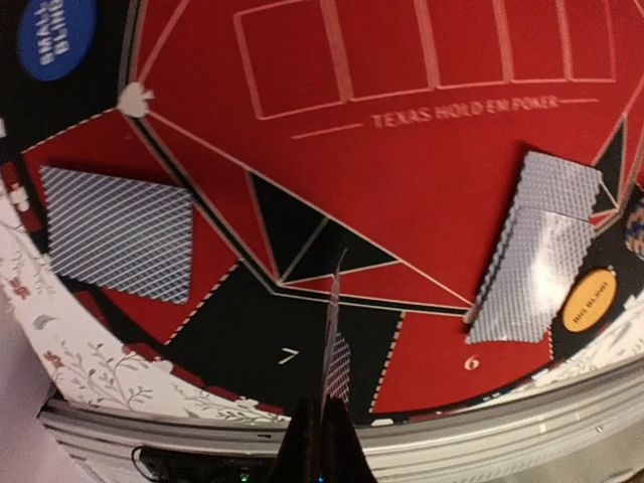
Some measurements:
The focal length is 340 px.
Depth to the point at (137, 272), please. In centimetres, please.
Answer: 15.7
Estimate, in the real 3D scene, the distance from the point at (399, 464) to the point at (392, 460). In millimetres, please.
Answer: 13
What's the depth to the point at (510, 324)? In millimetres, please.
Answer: 181
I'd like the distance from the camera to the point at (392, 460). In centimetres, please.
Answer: 25.1
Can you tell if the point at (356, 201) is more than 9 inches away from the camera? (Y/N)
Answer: N
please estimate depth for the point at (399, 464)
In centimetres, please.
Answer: 25.5
